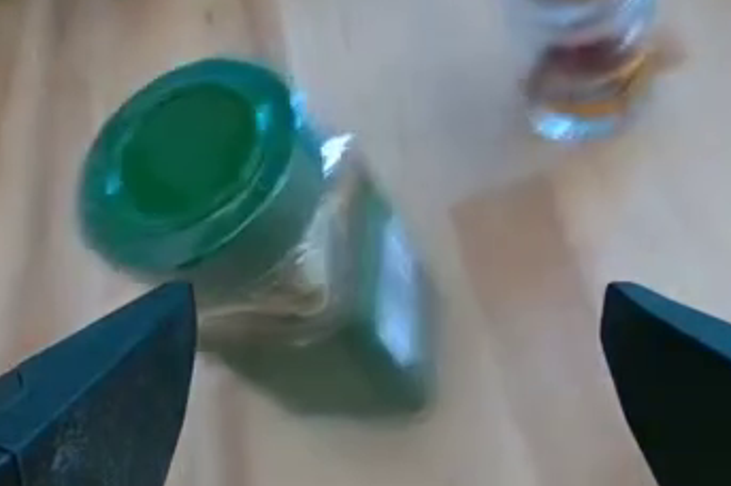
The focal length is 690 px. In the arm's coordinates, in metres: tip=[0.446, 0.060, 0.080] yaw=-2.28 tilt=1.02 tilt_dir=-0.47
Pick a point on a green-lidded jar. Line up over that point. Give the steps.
Green-lidded jar: pixel (231, 203)
Going straight down, the gripper lands at: (500, 455)
Offset right in the image ~ -0.024 m
Offset up in the image ~ 0.015 m
Image right, in the arm's axes = (cos(yaw), sin(yaw)) = (cos(-2.28), sin(-2.28)) = (-0.651, -0.759)
Image up, in the arm's axes = (-sin(yaw), cos(yaw)) = (0.759, -0.651)
Move = offset right * image right + offset up * image up = -0.024 * (-0.651, -0.759) + 0.015 * (0.759, -0.651) = (0.027, 0.008) m
Goal = tip + move = (0.446, 0.060) + (0.027, 0.008) = (0.473, 0.068) m
Length of the move = sqrt(0.027**2 + 0.008**2) = 0.028 m
Already lined up (within 0.02 m)? 0.028 >= 0.02, so no
